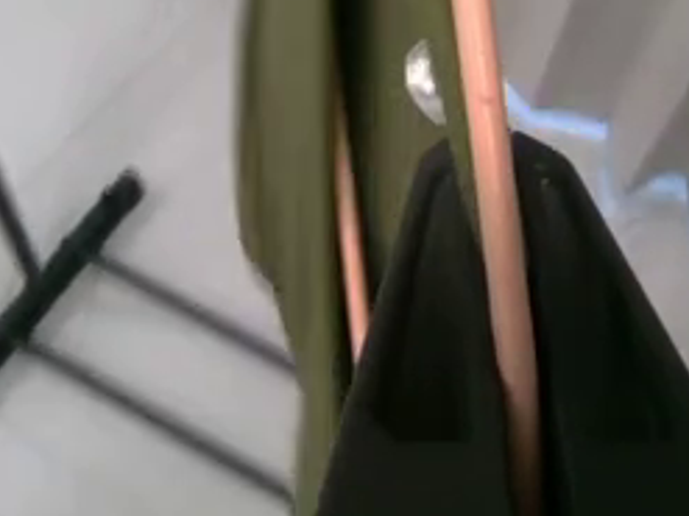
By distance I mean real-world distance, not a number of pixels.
The Euclidean distance from pixel (115, 96) to pixel (104, 347) measures 0.41 m.
The camera is separated from pixel (684, 165) by 1.30 m.
The range from the camera to pixel (645, 129) is 1.26 m.
Pixel (59, 157) has a depth from the camera of 1.33 m.
In this image, the depth of pixel (115, 96) is roughly 1.39 m.
Measured in 3D, the distance from pixel (59, 157) to pixel (684, 165) is 0.91 m.
The estimated distance from pixel (645, 129) to pixel (620, 216) is 0.16 m.
The camera is separated from pixel (620, 216) by 1.36 m.
